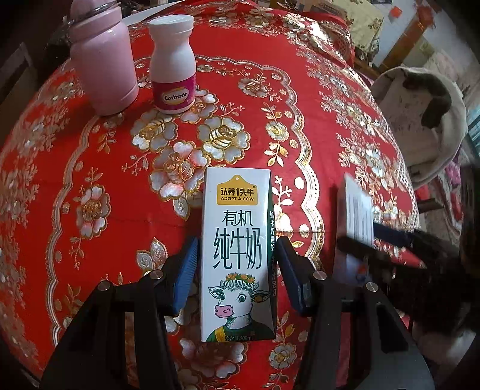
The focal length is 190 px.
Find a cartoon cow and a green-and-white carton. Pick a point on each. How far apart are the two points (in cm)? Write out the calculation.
Cartoon cow: at (235, 294), depth: about 9.2 cm
Green-and-white carton: at (239, 265), depth: about 9.8 cm
Gap in the image plane: about 1.6 cm
Depth gap = 9.8 - 9.2 = 0.6 cm
Straight-line distance = sqrt(gap in the image plane^2 + depth gap^2) = sqrt(1.6^2 + 0.6^2) = 1.7 cm
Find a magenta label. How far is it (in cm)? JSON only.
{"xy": [170, 96], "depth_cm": 15.9}
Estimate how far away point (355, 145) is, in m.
0.227
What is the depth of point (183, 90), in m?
0.159
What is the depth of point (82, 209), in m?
0.129
